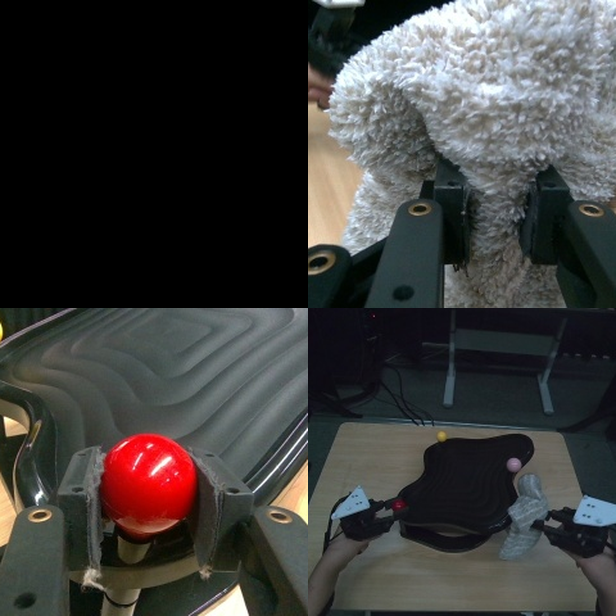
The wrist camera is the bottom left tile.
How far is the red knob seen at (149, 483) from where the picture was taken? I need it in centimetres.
8.3 centimetres
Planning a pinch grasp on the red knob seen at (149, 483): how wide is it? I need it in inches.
1.3 inches
